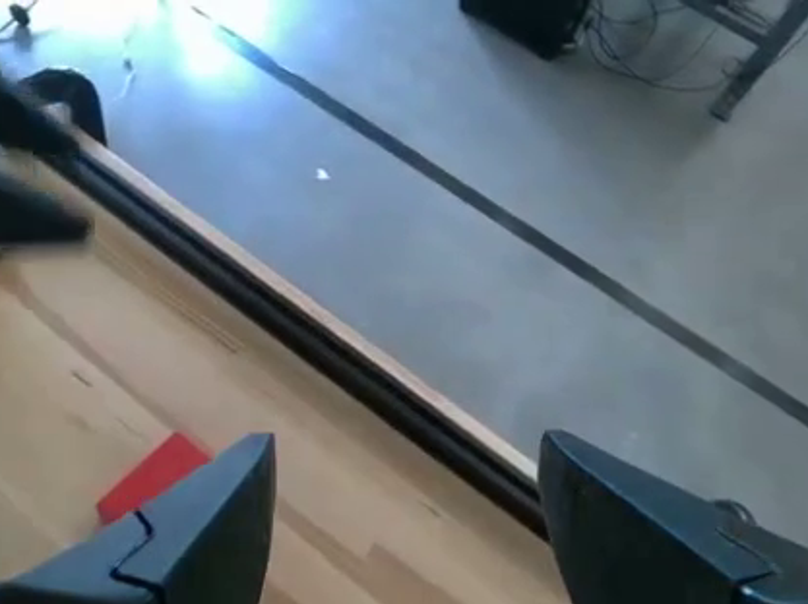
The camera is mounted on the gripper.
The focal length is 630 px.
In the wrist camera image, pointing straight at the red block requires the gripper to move down.
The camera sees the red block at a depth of 36.1 centimetres.
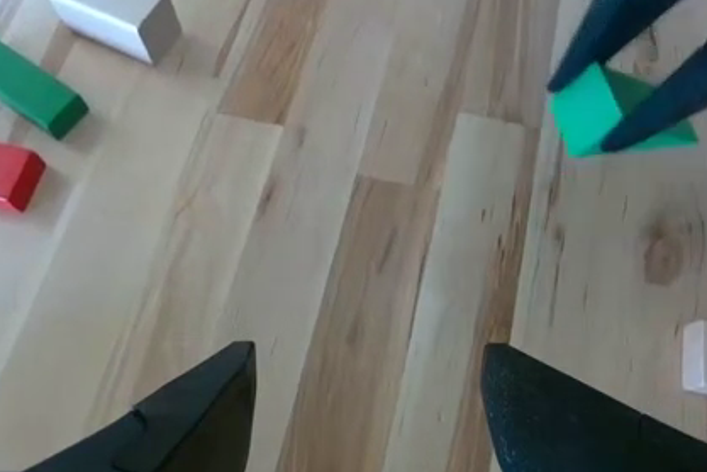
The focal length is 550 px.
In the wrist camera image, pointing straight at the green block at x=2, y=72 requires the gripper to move up.
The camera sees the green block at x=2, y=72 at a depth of 29.5 centimetres.
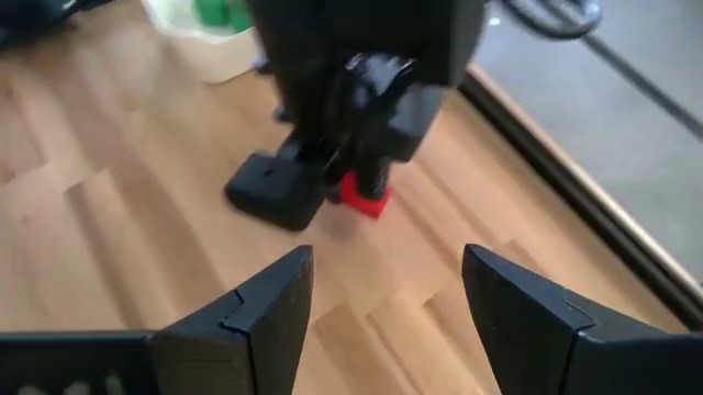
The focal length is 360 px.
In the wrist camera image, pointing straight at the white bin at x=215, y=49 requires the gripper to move up.
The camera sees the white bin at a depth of 36.6 centimetres.
